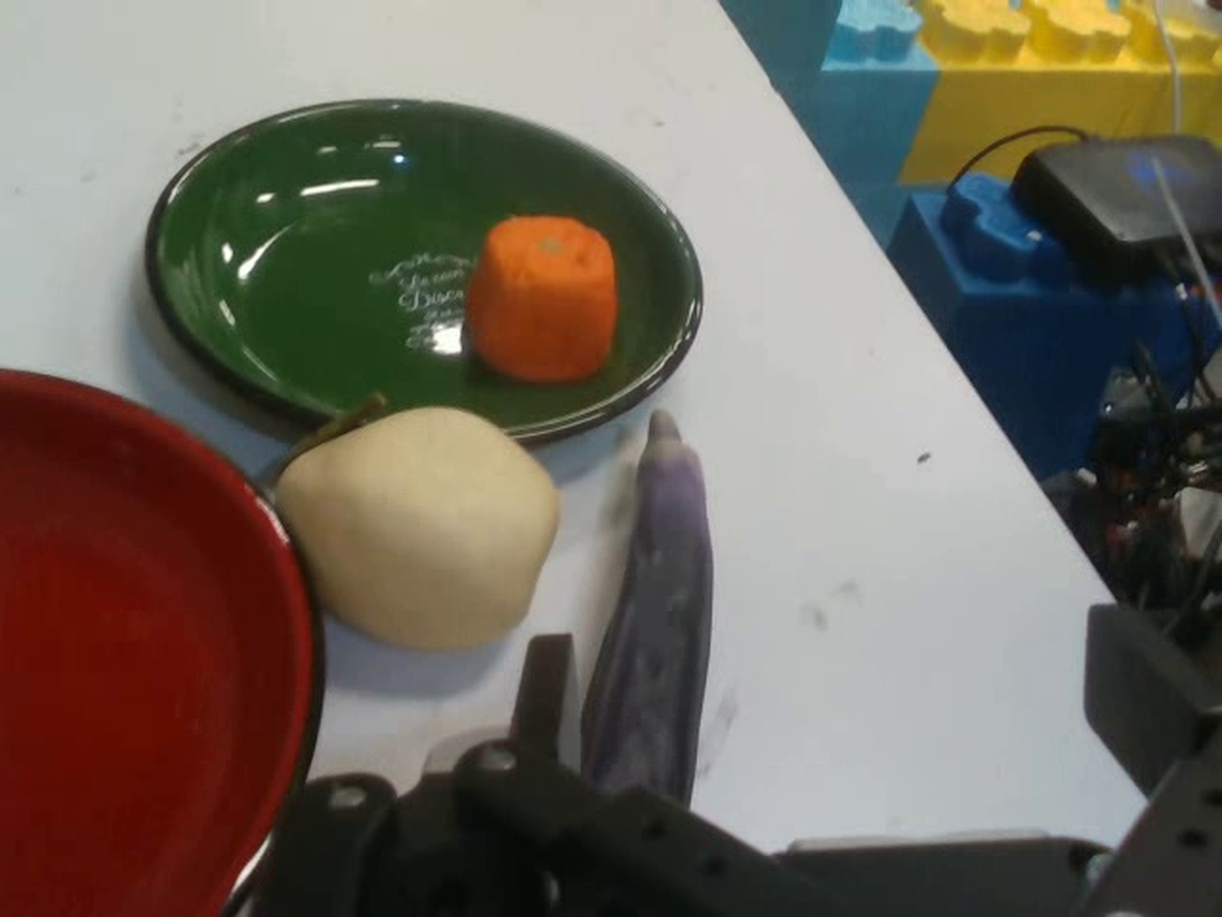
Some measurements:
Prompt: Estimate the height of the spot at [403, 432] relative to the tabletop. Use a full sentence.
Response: The spot at [403, 432] is 6 cm above the tabletop.

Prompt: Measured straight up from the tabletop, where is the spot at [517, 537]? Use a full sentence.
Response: The spot at [517, 537] is 5 cm above the tabletop.

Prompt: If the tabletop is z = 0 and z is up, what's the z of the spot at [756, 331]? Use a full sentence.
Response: Measured up from the tabletop, the spot at [756, 331] is at 0 cm.

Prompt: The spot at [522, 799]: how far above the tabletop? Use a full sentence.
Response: The spot at [522, 799] is 22 cm above the tabletop.

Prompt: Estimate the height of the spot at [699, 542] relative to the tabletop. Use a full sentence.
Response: The spot at [699, 542] is 3 cm above the tabletop.

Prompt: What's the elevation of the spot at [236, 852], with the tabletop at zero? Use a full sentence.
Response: Relative to the tabletop, the height of the spot at [236, 852] is 3 cm.

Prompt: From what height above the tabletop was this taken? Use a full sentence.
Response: The lens's height over the tabletop is 33 cm.

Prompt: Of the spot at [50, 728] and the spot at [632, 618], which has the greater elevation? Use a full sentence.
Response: The one that's higher is the spot at [632, 618].

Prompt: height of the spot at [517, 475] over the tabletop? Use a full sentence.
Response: The spot at [517, 475] is 6 cm above the tabletop.

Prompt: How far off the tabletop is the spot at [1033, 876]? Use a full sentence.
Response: Relative to the tabletop, the height of the spot at [1033, 876] is 23 cm.

